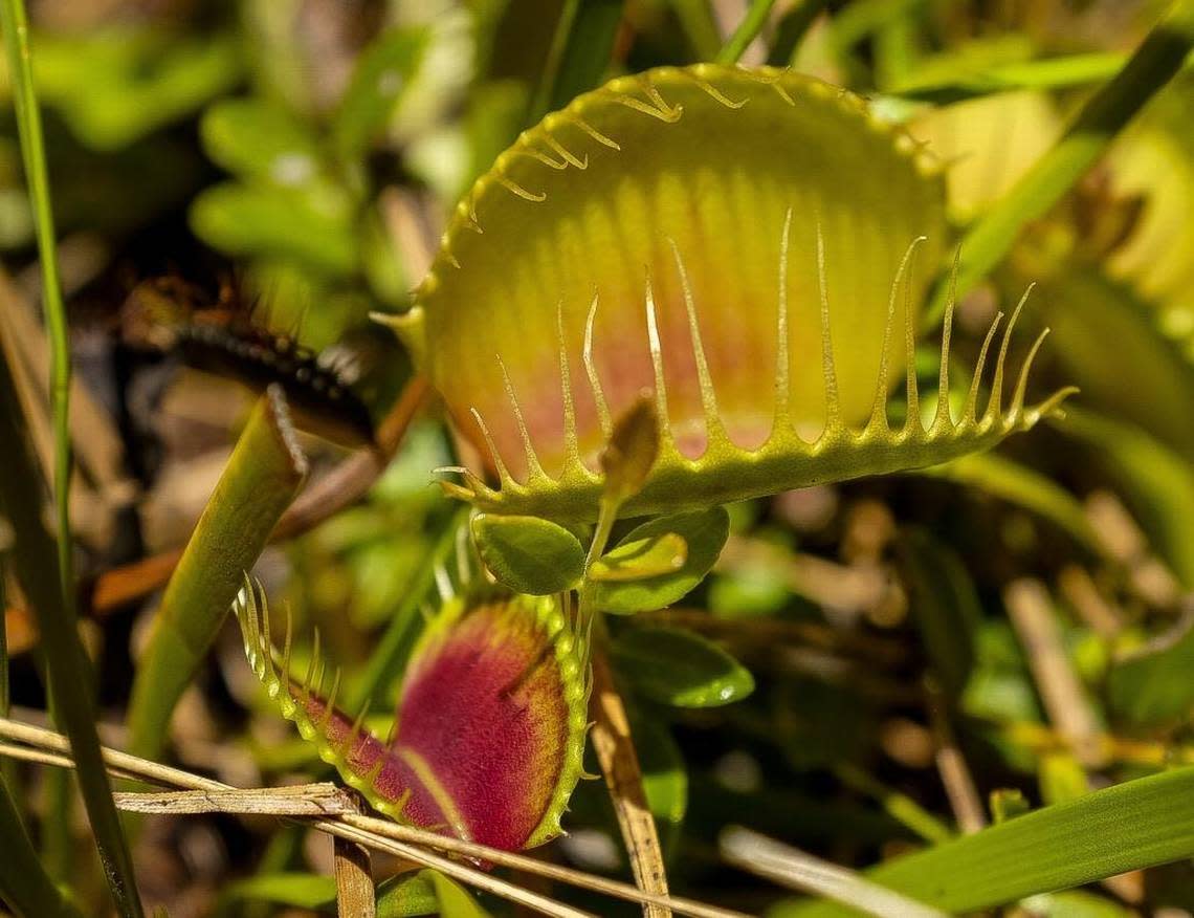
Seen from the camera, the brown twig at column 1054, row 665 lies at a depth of 9 cm.
